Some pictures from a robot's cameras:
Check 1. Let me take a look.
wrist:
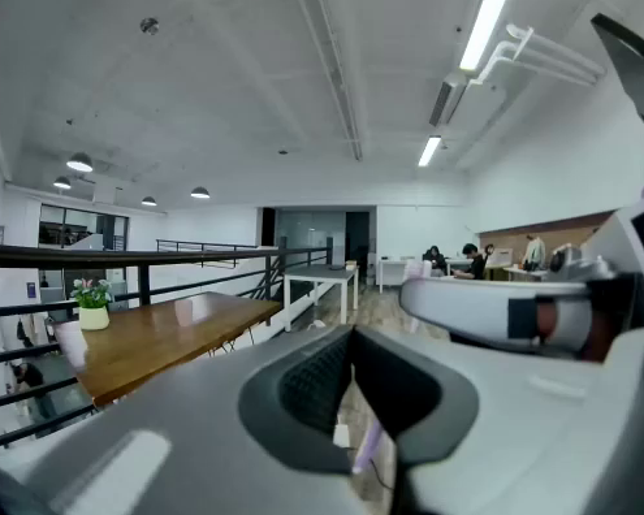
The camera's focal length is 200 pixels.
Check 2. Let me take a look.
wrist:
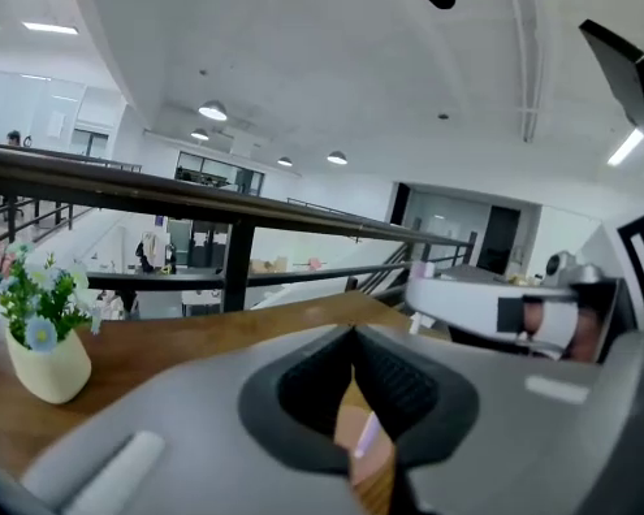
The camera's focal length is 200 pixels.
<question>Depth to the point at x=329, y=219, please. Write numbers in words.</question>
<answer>Sixty-three centimetres</answer>
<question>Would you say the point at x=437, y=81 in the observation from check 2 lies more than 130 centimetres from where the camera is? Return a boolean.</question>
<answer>True</answer>
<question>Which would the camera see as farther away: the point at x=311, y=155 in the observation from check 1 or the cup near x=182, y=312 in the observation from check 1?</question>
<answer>The point at x=311, y=155 in the observation from check 1</answer>
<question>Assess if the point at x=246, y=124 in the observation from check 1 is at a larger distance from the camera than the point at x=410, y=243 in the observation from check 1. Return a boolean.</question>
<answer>False</answer>
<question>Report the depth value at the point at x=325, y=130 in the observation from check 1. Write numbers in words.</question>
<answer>Three hundred sixty-three centimetres</answer>
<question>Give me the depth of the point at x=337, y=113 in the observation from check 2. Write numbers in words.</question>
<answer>Three hundred ninety-six centimetres</answer>
